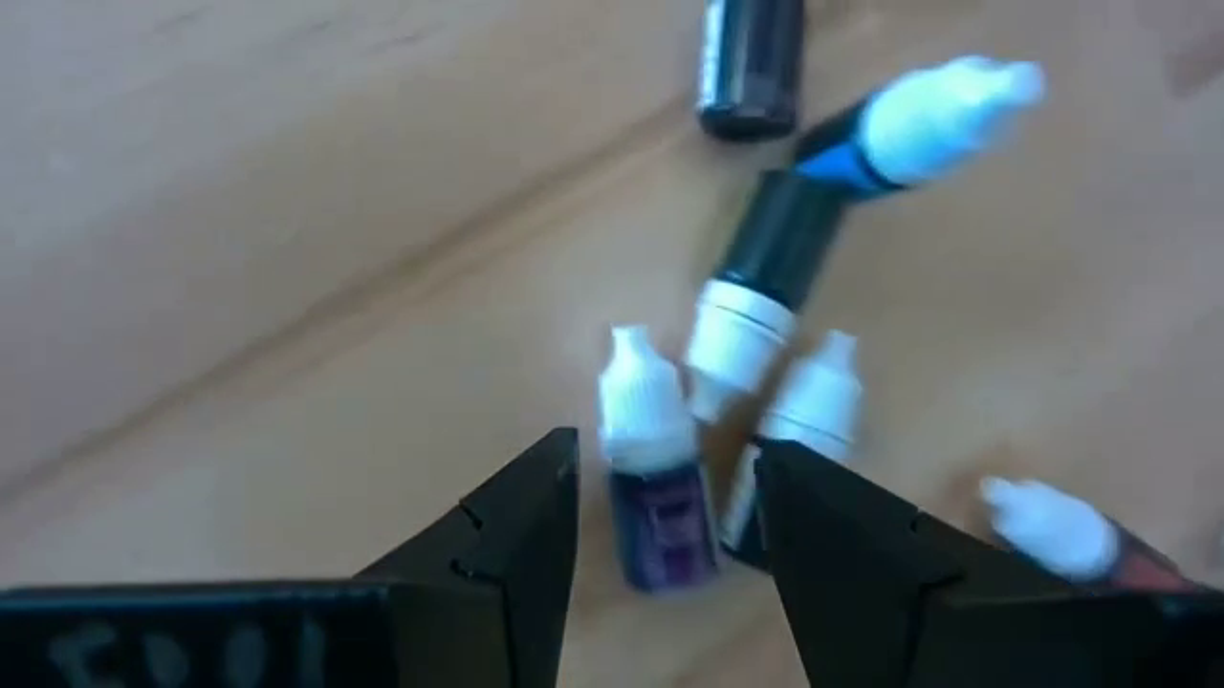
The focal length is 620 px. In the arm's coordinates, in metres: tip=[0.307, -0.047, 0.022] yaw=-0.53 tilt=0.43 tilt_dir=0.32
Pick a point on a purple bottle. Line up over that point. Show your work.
Purple bottle: pixel (653, 484)
Spot straight below the gripper: (674, 457)
Error right in the image ≈ -0.006 m
Error up in the image ≈ -0.004 m
Image right, in the arm's axes = (cos(yaw), sin(yaw)) = (cos(-0.53), sin(-0.53)) = (0.863, -0.506)
Image up, in the arm's axes = (-sin(yaw), cos(yaw)) = (0.506, 0.863)
Move = error right · image right + error up · image up = -0.006 · (0.863, -0.506) + (-0.004) · (0.506, 0.863) = (-0.007, 0.000) m
Goal = tip + move = (0.307, -0.047) + (-0.007, 0.000) = (0.300, -0.047) m
Distance to move = √((-0.007)² + 0.000²) = 0.007 m
Lined up before the move (within 0.02 m)? 0.007 < 0.02, so yes
